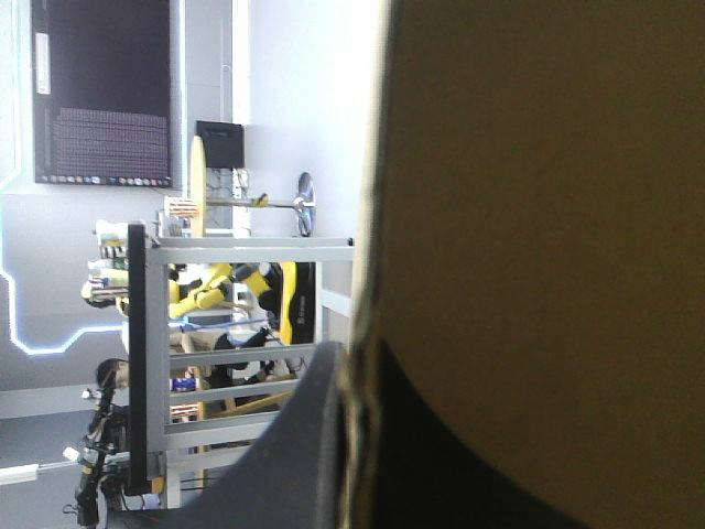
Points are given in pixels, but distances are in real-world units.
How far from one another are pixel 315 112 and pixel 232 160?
2076 mm

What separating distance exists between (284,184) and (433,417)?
3.748 metres

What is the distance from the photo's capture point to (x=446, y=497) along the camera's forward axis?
0.208ft

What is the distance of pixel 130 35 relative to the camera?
4651 mm

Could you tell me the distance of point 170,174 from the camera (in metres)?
4.975

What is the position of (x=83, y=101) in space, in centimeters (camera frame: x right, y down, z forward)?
(-224.4, -114.7, 465.6)

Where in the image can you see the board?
(551, 220)

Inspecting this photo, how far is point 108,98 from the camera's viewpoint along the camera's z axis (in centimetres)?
470.9

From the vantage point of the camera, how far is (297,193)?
353.9cm

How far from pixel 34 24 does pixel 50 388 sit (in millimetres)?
3118

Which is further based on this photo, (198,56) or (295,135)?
(198,56)

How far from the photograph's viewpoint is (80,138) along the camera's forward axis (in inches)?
185.47

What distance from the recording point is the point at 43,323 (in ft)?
16.070

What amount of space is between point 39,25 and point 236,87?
1.602 metres

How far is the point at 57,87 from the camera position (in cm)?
457.5

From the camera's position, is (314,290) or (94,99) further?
(94,99)

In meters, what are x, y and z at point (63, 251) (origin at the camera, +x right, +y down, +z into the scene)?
(-2.505, 0.128, 4.832)

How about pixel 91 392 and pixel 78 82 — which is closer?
pixel 91 392
